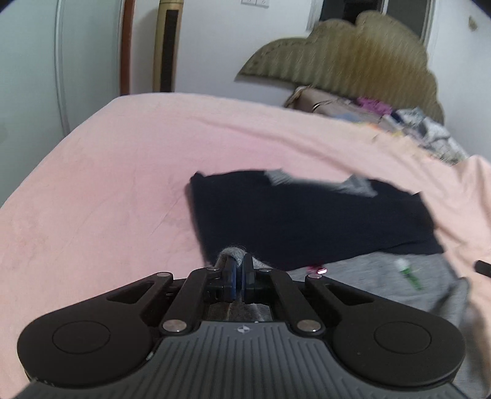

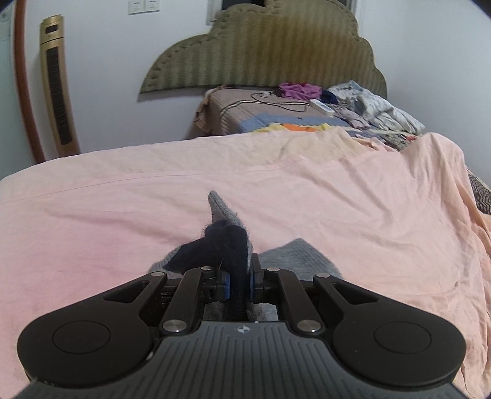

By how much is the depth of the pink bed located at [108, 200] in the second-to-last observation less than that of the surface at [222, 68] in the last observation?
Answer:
93.2 centimeters
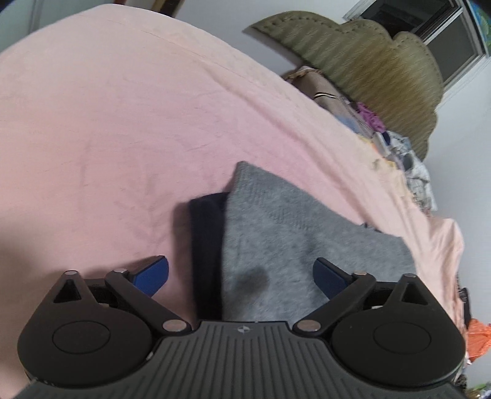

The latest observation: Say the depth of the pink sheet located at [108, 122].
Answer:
Approx. 15.5 centimeters
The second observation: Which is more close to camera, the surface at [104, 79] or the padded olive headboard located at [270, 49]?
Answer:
The surface at [104, 79]
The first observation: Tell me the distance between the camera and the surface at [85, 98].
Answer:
Approx. 80.0 centimeters
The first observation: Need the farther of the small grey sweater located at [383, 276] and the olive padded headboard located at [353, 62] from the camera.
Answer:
The olive padded headboard
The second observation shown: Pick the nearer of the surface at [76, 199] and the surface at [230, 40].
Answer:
The surface at [76, 199]
